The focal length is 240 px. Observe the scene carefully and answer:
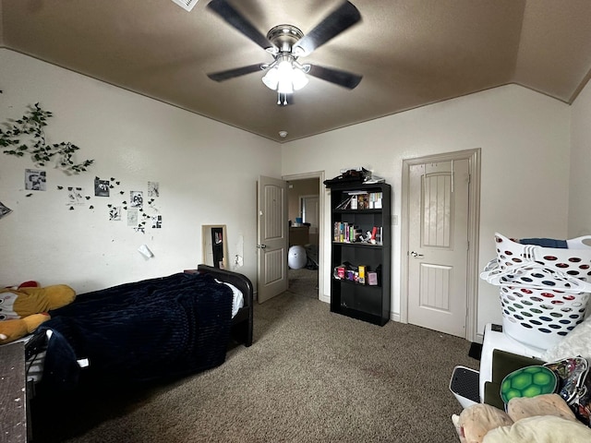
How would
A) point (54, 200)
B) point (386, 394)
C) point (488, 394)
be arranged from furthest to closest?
point (54, 200), point (386, 394), point (488, 394)

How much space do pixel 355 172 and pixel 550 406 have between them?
2564 millimetres

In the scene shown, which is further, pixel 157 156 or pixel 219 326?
pixel 157 156

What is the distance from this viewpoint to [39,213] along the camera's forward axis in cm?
206

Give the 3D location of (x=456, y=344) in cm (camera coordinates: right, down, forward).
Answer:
(166, 127, 249)

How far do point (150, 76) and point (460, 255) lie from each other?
361 centimetres

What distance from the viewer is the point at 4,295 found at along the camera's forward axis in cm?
176

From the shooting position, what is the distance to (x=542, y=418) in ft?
2.36

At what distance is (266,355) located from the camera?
230cm

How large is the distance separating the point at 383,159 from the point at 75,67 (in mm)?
3301

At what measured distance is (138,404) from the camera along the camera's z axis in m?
1.72

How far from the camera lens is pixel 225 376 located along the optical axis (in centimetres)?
202

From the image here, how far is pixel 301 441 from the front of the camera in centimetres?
143

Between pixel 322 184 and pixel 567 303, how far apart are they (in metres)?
2.79

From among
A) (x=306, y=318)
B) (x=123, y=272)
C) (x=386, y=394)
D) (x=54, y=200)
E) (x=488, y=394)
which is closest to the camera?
(x=488, y=394)

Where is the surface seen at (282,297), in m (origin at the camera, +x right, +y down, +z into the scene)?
(-0.22, 1.24, 3.93)

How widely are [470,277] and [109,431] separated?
326 centimetres

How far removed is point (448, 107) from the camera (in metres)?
2.68

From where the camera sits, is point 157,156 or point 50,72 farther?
point 157,156

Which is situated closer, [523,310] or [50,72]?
[523,310]

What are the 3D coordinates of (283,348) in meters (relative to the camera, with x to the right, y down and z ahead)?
(-0.12, 1.27, 2.42)

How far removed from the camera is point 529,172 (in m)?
2.27

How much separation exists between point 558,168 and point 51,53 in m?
4.40
